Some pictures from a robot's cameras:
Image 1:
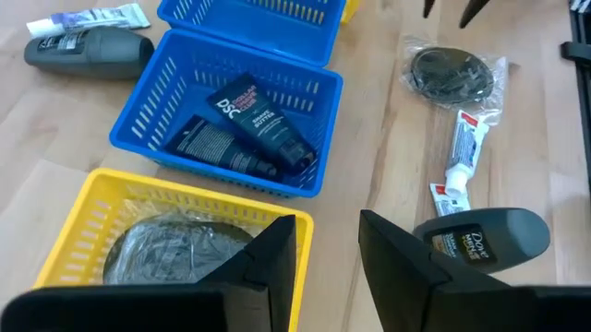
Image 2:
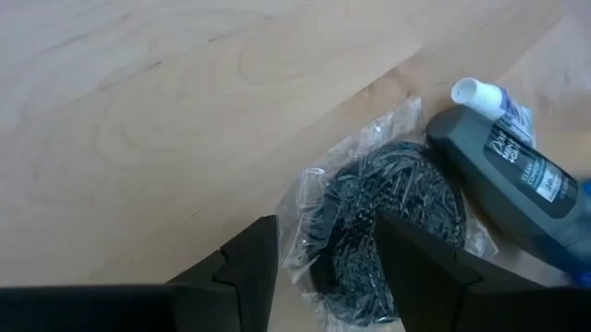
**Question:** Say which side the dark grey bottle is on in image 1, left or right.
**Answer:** left

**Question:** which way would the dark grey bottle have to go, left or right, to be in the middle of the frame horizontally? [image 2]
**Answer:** left

